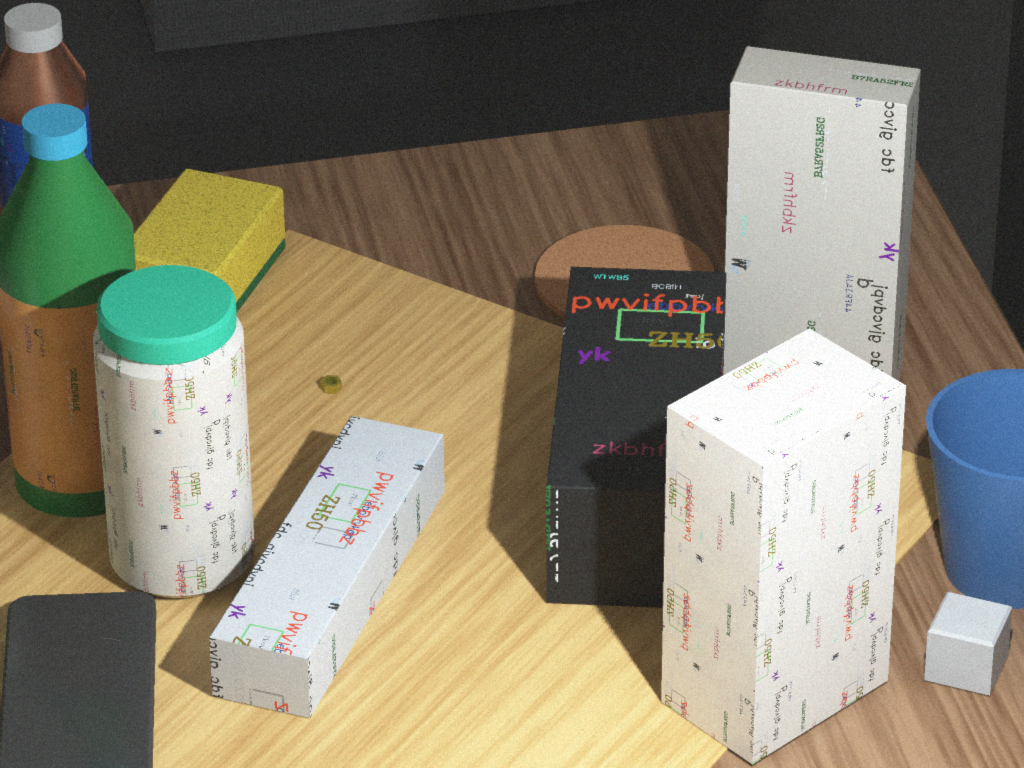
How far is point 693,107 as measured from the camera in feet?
11.784

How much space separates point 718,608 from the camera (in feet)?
6.162

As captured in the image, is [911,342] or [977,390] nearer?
[977,390]

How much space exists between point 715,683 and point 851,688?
73 millimetres

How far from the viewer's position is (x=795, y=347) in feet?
6.169

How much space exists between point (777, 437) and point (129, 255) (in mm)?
358

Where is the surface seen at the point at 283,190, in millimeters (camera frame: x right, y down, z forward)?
(-127, -107, 2307)

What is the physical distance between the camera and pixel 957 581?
2011 mm

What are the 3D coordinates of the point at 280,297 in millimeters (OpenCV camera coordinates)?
(-123, -46, 2219)

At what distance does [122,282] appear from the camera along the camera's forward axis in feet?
6.424

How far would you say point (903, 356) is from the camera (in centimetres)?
217.5

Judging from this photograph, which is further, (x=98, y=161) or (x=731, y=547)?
(x=98, y=161)

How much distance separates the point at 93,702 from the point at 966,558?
0.421 metres

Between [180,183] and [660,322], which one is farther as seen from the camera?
[180,183]

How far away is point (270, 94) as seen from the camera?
3.613m

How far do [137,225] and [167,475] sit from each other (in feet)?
1.140

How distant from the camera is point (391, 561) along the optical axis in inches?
79.25
